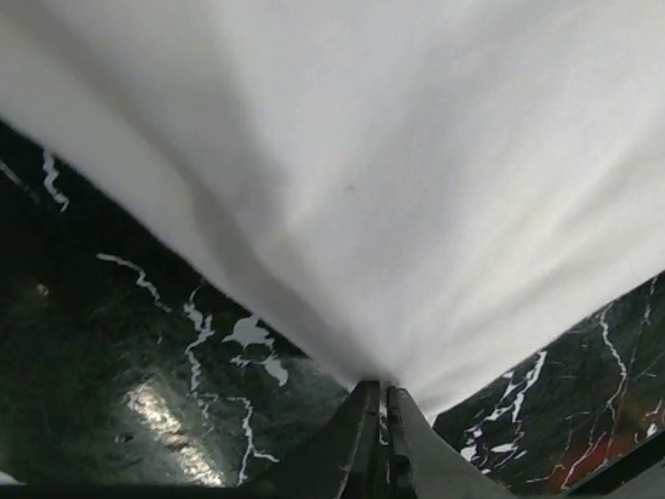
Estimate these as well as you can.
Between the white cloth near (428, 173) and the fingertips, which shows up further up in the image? In the image, the white cloth near (428, 173) appears further up.
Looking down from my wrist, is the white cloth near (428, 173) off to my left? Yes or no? No
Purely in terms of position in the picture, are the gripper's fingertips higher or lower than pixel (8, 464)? The gripper's fingertips are higher in the picture.
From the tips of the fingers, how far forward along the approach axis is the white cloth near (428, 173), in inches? Close to 1.0 in.
